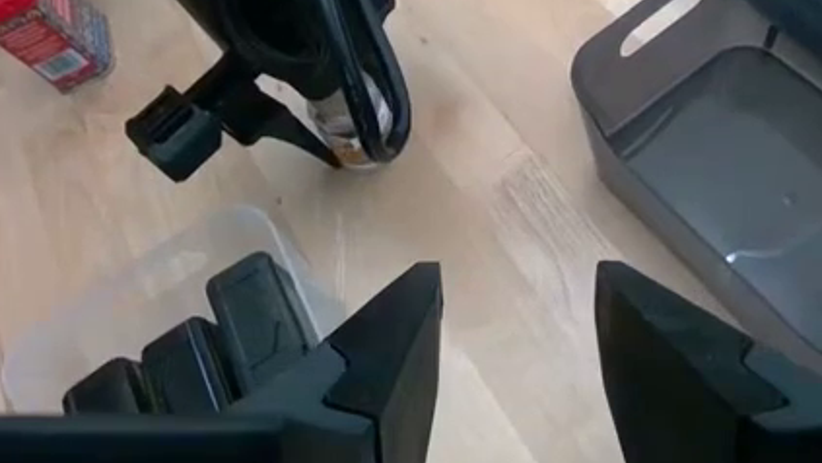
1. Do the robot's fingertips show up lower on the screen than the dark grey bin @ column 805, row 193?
yes
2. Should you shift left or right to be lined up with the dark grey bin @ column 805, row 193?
right
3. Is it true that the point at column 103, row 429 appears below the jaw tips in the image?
yes
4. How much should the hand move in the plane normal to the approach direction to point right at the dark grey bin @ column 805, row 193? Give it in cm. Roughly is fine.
right 17; down 6
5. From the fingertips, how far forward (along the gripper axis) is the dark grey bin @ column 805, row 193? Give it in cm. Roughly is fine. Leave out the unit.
20
